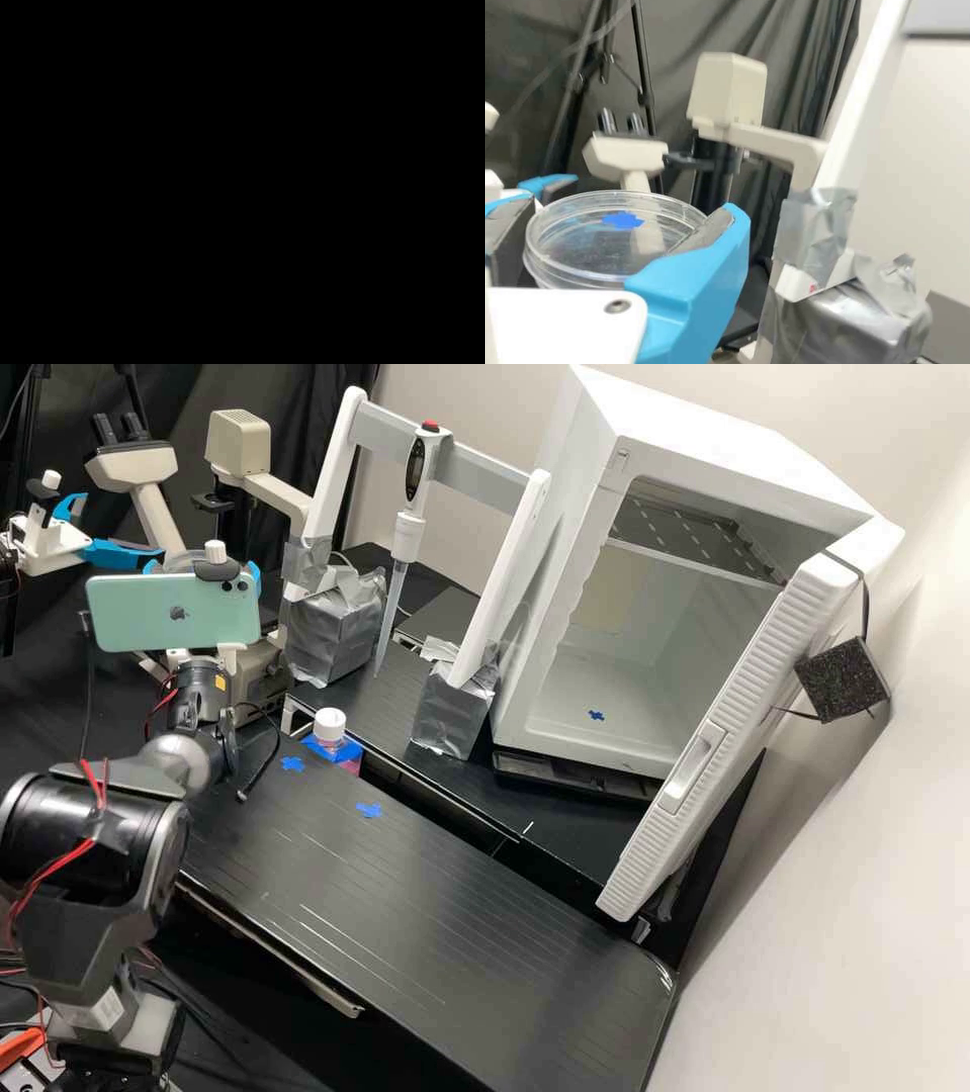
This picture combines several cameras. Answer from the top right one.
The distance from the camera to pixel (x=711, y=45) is 38 in.
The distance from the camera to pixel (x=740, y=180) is 47 in.
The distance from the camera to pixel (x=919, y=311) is 11 in.
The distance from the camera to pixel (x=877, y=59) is 11 in.
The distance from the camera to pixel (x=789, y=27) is 43 in.
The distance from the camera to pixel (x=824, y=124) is 47 in.
